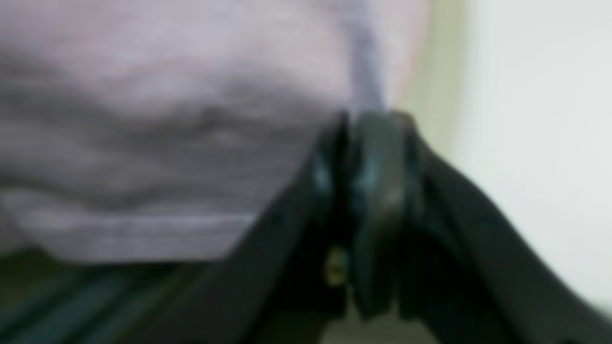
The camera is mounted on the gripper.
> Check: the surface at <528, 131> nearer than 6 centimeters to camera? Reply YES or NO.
NO
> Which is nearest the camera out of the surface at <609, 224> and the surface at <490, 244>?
surface at <490, 244>
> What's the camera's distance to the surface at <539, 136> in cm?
12.9
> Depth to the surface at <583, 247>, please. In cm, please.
13.2
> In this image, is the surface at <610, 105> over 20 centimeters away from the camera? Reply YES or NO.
NO
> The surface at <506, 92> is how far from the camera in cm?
12.8
